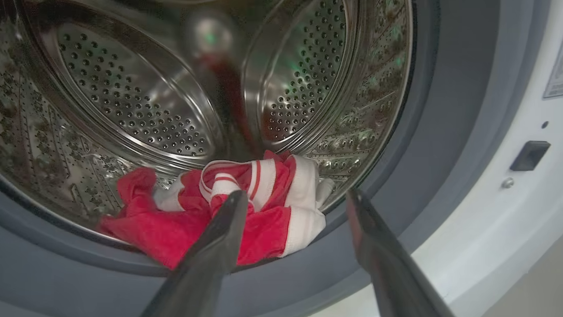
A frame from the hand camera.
[INFO] pixel (450,155) compared to pixel (27,295), nearer: pixel (450,155)
[INFO] pixel (62,224) compared to pixel (486,68), nearer: pixel (486,68)
[INFO] the clothes at (276,233) compared to pixel (437,97), nearer: pixel (437,97)
[INFO] pixel (118,264) compared to pixel (551,136), nearer: pixel (551,136)
[INFO] true distance pixel (62,224) to the clothes at (276,233) (m): 0.182
